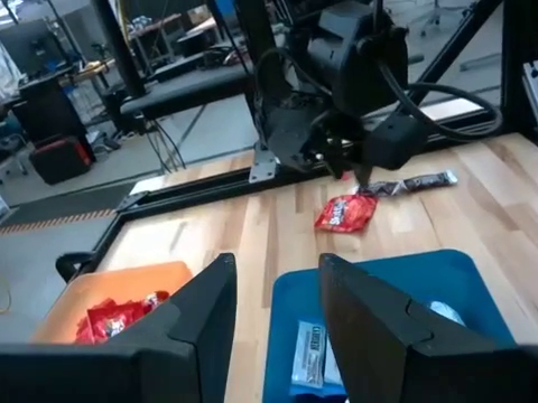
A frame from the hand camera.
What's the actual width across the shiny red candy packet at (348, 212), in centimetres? 7.6 centimetres, roughly.
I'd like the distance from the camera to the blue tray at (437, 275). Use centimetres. 34.9 centimetres, roughly.
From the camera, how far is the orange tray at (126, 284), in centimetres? Approximately 49.8 centimetres.
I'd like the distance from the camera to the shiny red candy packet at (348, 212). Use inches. 21.0 inches, roughly.
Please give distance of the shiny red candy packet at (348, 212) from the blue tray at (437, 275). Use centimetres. About 19.7 centimetres apart.
